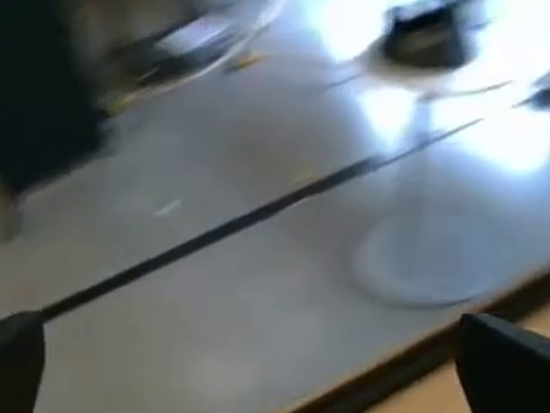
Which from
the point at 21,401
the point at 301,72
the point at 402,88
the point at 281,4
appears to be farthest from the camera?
the point at 281,4

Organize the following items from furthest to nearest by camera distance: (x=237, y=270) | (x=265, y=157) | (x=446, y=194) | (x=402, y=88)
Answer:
(x=265, y=157) → (x=446, y=194) → (x=237, y=270) → (x=402, y=88)

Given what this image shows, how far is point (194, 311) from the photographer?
1713 millimetres

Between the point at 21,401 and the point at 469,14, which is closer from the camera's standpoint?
the point at 21,401

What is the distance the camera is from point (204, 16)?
370.5 cm

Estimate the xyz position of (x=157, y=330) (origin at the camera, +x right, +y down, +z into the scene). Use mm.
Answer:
(-356, 373, 1655)

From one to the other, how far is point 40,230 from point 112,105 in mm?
1086

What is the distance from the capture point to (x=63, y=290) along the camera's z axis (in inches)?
72.41

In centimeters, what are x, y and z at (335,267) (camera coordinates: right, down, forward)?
(18.1, 19.4, 182.1)

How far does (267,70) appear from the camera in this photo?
123.53 inches

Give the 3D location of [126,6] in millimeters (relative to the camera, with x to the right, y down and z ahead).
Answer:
(-1048, -1400, 3913)

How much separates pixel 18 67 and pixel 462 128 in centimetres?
180.0

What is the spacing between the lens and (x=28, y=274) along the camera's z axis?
1.93 meters

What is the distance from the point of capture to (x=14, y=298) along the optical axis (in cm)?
182.6

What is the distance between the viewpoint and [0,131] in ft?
7.18

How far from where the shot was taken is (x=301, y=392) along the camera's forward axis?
4.720 feet

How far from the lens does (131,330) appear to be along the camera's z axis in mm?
1663

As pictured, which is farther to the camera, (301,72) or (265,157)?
(301,72)

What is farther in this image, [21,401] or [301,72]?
[301,72]

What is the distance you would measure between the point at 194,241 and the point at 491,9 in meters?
2.36

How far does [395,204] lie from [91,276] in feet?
3.58

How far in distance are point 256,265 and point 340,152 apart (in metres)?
0.73

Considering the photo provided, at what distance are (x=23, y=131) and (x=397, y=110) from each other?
63.77 inches
